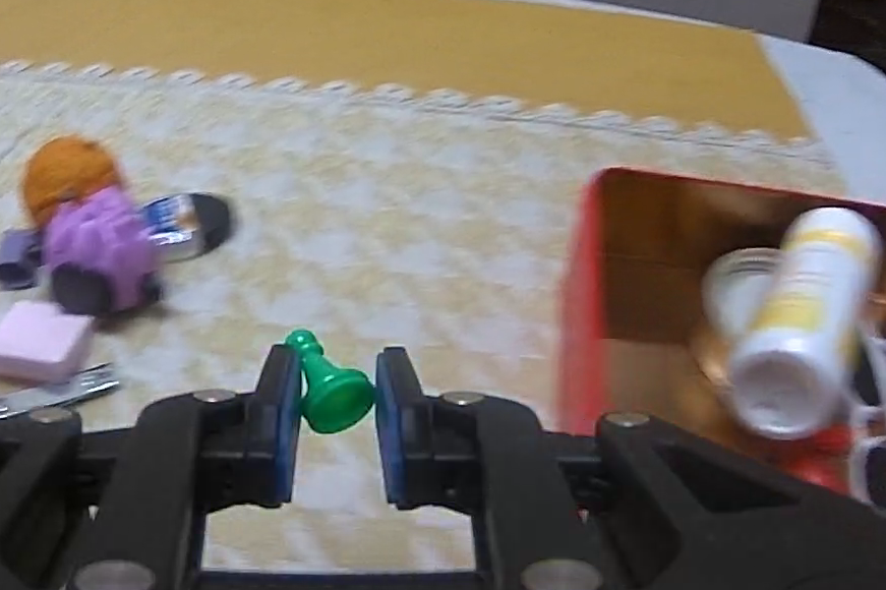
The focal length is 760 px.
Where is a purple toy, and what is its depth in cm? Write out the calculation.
Position in the image: (100, 256)
Endpoints: (86, 198), (112, 312)
Apparent size = sqrt((112 - 86)**2 + (312 - 198)**2) = 117 px
True size ~ 5.2 cm
Distance from the camera = focal length * true size / apparent size = 760 * 5.2 / 117 = 33.8 cm
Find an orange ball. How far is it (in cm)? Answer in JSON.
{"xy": [65, 169], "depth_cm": 34.6}
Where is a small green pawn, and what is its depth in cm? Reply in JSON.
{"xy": [337, 399], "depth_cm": 13.4}
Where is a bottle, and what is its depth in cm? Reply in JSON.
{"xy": [794, 357], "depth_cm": 21.2}
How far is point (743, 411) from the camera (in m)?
0.234
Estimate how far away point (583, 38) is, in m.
0.548
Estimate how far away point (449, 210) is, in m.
0.393
